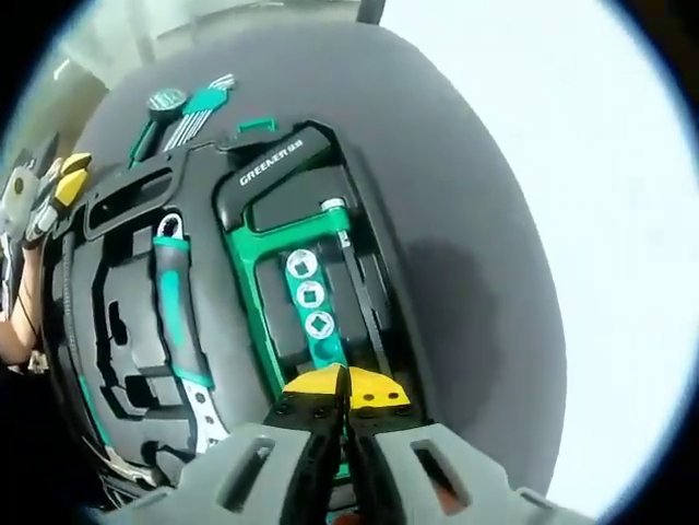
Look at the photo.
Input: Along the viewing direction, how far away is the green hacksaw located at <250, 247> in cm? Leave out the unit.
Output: 12.9
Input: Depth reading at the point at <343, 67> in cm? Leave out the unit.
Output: 23.9
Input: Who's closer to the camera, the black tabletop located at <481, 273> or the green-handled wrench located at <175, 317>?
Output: green-handled wrench
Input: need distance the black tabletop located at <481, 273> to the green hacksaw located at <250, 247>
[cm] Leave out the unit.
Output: 18.7
